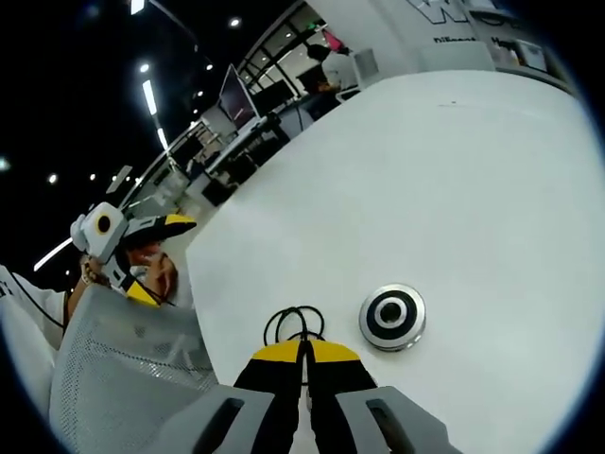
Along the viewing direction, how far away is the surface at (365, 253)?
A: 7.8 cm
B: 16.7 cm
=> B
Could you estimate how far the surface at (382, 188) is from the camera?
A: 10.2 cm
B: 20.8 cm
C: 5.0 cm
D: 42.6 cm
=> B
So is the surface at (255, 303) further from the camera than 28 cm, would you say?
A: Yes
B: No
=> B
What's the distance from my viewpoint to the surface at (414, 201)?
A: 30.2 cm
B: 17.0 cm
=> B
